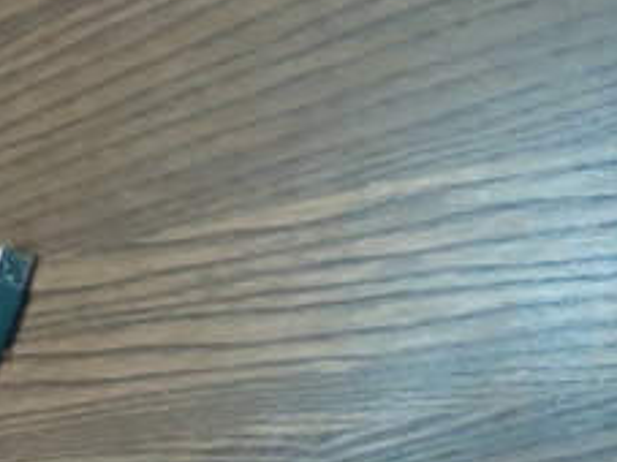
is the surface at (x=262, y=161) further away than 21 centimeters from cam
Yep.

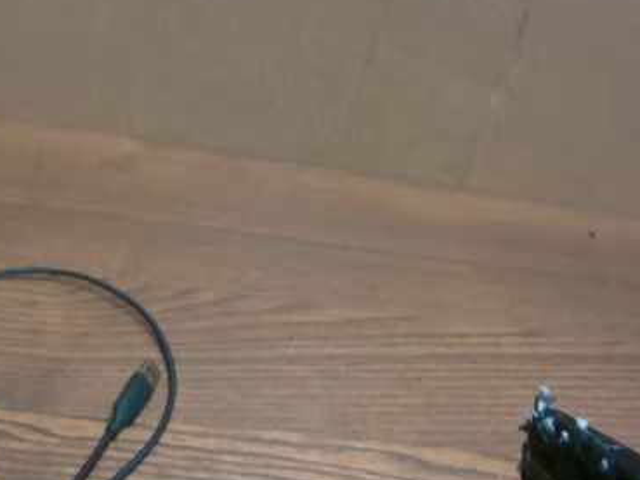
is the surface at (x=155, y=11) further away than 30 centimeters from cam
Yep.

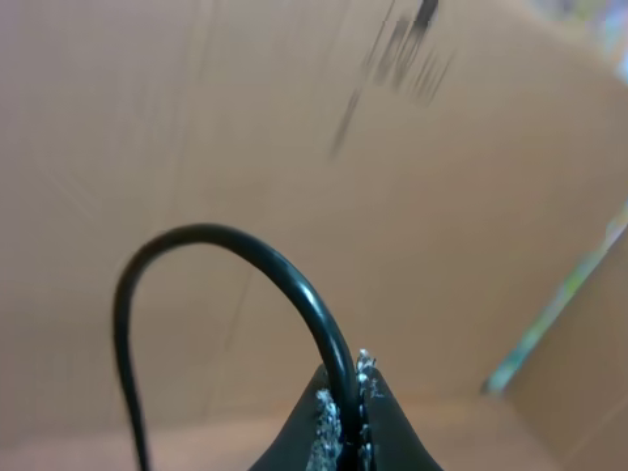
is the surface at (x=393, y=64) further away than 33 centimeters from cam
Yep.

